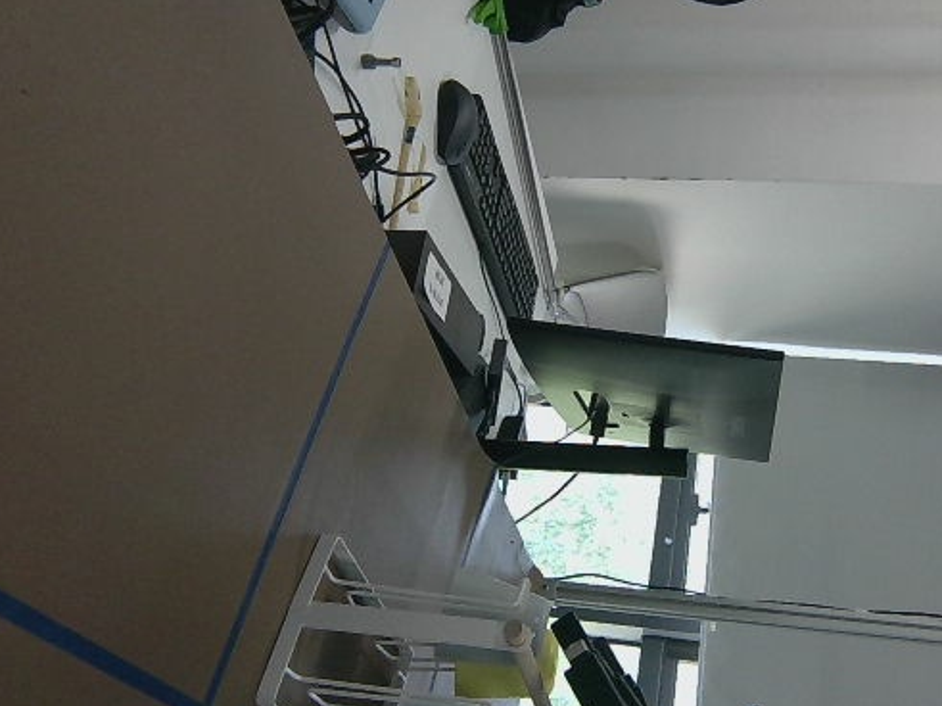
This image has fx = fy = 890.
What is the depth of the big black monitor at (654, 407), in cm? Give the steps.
Actual size ≈ 31.2 cm
Endpoints: (544, 394), (774, 423)
Size in pixels = √((774 - 544)² + (423 - 394)²) = 232 px
Depth = focal length · actual size / size in pixels = 890 · 31.2 / 232 = 119.7 cm
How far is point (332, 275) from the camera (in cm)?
67.9
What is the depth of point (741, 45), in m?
2.396
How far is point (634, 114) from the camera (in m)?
2.480
